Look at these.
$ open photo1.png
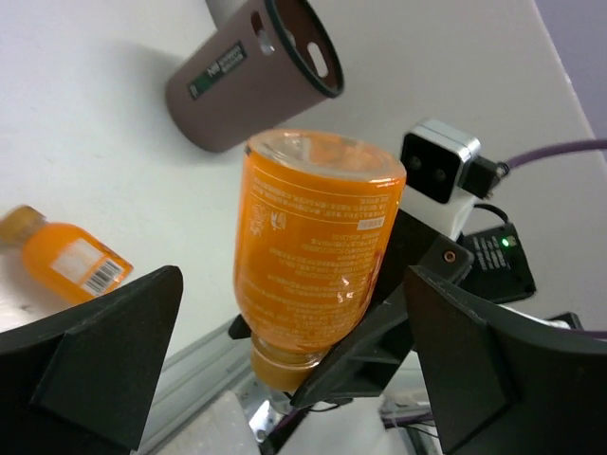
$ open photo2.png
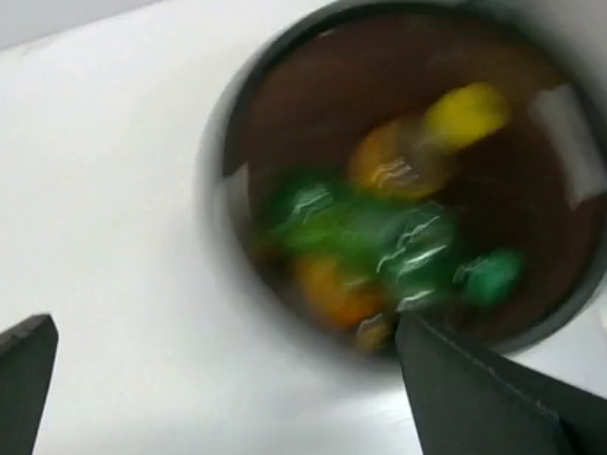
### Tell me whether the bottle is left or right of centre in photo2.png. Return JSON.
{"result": "right"}

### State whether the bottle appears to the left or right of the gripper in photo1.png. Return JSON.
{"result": "left"}

